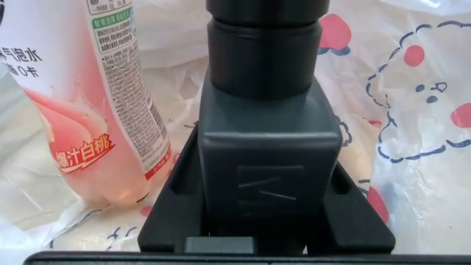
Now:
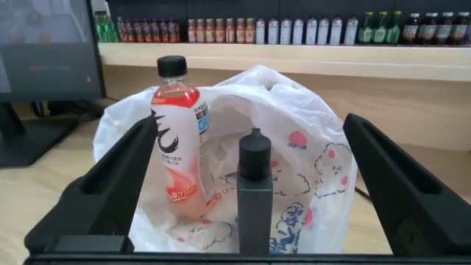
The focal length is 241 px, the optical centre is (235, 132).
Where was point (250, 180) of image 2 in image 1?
[248, 100]
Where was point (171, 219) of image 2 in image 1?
[77, 209]
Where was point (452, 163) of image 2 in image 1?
out of view
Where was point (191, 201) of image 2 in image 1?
[106, 171]
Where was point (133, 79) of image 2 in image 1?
out of view
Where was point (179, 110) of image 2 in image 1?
out of view
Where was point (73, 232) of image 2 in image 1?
on the gripper
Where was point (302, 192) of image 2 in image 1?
hidden
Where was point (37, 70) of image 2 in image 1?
out of view
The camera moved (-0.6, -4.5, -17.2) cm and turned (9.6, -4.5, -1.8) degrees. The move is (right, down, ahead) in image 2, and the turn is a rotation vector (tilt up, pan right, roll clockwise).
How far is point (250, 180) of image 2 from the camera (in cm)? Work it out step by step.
Same point in image 1: (248, 100)
Lens distortion: small
Corrected for the turn = (248, 100) rotated by (-9.6, 4.5, 1.8) degrees = (267, 141)
Shift in y = 141 − 180 = -39 px
Pixels from centre = 141 − 132 = 9 px
Depth = (focal length × move down − pixels from centre × move ahead) ÷ shift = (241 × (-4.5) − 9 × (-17.2)) ÷ (-39) = (-1084.5 − (-154.8)) ÷ (-39) = -929.7 ÷ (-39) = 23.8 cm
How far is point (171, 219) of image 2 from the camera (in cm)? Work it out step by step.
Same point in image 1: (77, 209)
Lens distortion: small
Corrected for the turn = (77, 209) rotated by (-9.6, 4.5, 1.8) degrees = (90, 246)
Shift in x = 90 − 171 = -81 px
Pixels from centre = 90 − 235 = -145 px
Depth = (focal length × move right − pixels from centre × move ahead) ÷ shift = (241 × (-0.6) − (-145) × (-17.2)) ÷ (-81) = (-144.6 − 2494) ÷ (-81) = -2638.6 ÷ (-81) = 32.6 cm
